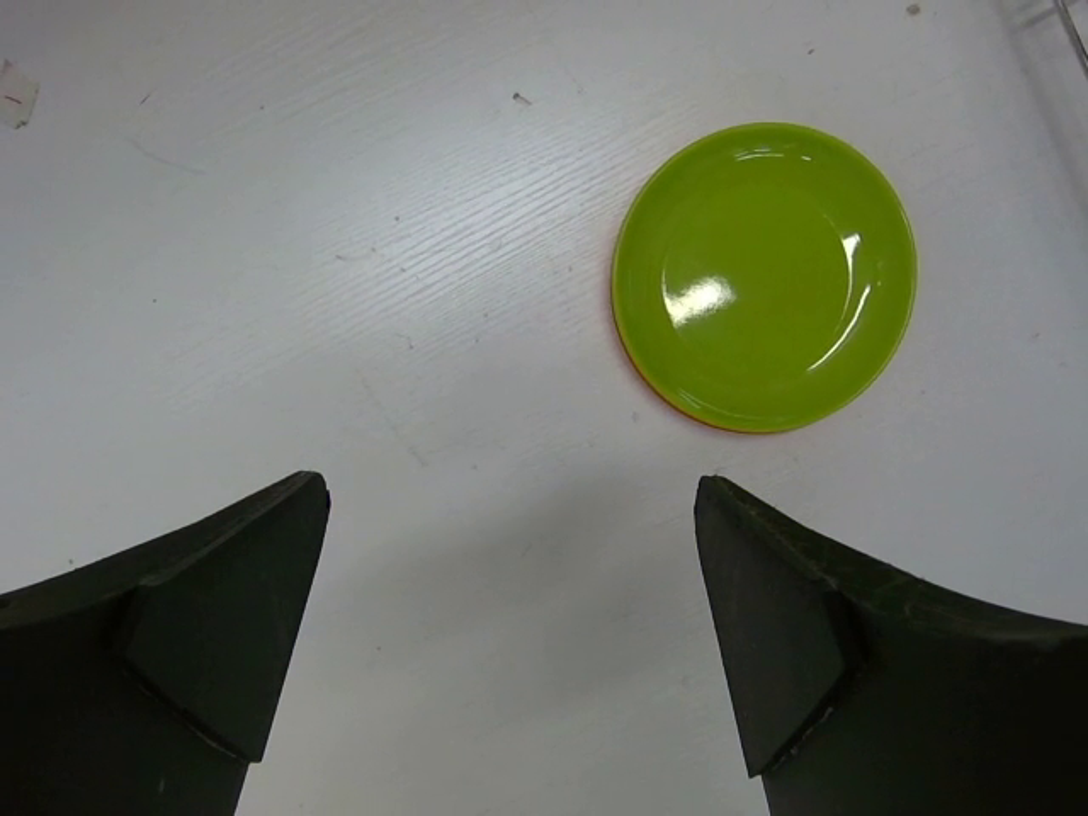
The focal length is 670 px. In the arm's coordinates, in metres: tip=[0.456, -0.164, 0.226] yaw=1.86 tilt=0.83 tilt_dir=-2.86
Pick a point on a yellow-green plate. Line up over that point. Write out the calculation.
Yellow-green plate: at (765, 271)
Spot straight below the gripper: (519, 424)
Gap right in the image ≈ 0.126 m
Gap up in the image ≈ 0.080 m
Image right, in the arm's axes = (cos(yaw), sin(yaw)) = (cos(1.86), sin(1.86)) = (-0.285, 0.958)
Image up, in the arm's axes = (-sin(yaw), cos(yaw)) = (-0.958, -0.285)
Move = gap right · image right + gap up · image up = 0.126 · (-0.285, 0.958) + 0.080 · (-0.958, -0.285) = (-0.113, 0.098) m
Goal = tip + move = (0.456, -0.164) + (-0.113, 0.098) = (0.343, -0.066) m
Distance to move = √((-0.113)² + 0.098²) = 0.150 m
Lined up to begin with (within 0.02 m)? 0.150 ≥ 0.02, so no
